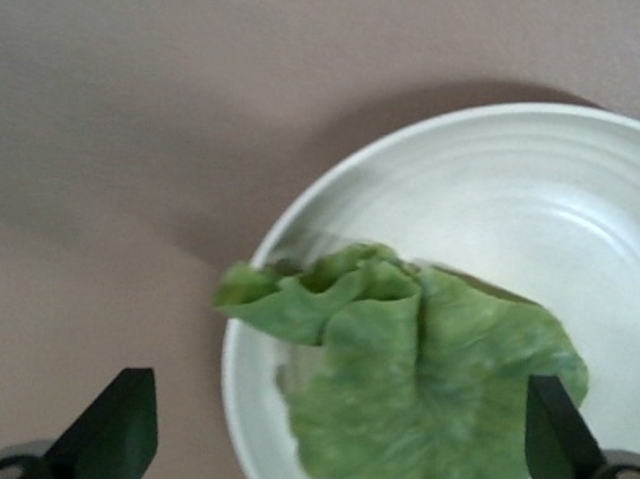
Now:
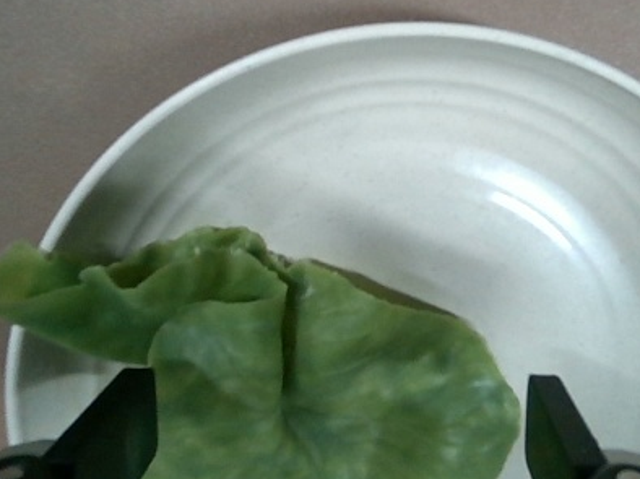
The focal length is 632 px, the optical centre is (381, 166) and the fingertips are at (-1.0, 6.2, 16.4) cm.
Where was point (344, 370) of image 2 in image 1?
[460, 347]
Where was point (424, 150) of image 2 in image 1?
[517, 183]
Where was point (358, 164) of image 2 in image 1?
[468, 195]
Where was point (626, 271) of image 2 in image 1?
out of view
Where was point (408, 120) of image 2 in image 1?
[506, 163]
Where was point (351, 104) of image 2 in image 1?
[464, 153]
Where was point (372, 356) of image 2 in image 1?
[480, 336]
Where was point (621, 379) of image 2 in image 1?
out of view
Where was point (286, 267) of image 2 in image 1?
[417, 272]
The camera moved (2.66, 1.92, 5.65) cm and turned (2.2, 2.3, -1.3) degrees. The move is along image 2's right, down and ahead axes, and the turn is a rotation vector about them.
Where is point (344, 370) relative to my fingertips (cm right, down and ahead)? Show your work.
Match in image 1: (460, 347)
Lens distortion: small
Without the rotation = (460, 347) rotated by (-2.2, -2.3, 1.3) degrees = (431, 374)
Disparity in x = 431 - 344 = 87 px
Pixels from centre = 431 - 381 = 50 px
Depth = (focal length * move right - pixels from centre * move ahead) / disparity = (632 * 2.66 - 50 * 5.65) / 87 = (1681.12 - 282.5) / 87 = 1398.62 / 87 = 16.1 cm
Right of the camera = (x - centre x) * depth / focal length = (344 - 381) * 16.1 / 632 = -0.9 cm
Down from the camera = (y - centre y) * depth / focal length = (370 - 166) * 16.1 / 632 = 5.2 cm
From the fingertips = (right, down, depth) - fingertips = (-0.9, 5.2, 16.1) - (-1.0, 6.2, 16.4) = (0.1, -1.0, -0.3) cm
Between the fingers? maybe
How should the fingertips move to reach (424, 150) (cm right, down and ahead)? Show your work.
Match in image 1: (517, 183)
Lens distortion: small
Without the rotation = (517, 183) rotated by (-2.2, -2.3, 1.3) degrees = (490, 210)
Disparity in x = 490 - 424 = 66 px
Pixels from centre = 490 - 381 = 109 px
Depth = (focal length * move right - pixels from centre * move ahead) / disparity = (632 * 2.66 - 109 * 5.65) / 66 = (1681.12 - 615.85) / 66 = 1065.27 / 66 = 16.1 cm
Right of the camera = (x - centre x) * depth / focal length = (424 - 381) * 16.1 / 632 = 1.1 cm
Down from the camera = (y - centre y) * depth / focal length = (150 - 166) * 16.1 / 632 = -0.4 cm
From the fingertips = (right, down, depth) - fingertips = (1.1, -0.4, 16.1) - (-1.0, 6.2, 16.4) = (2.1, -6.6, -0.3) cm
Between the fingers? no
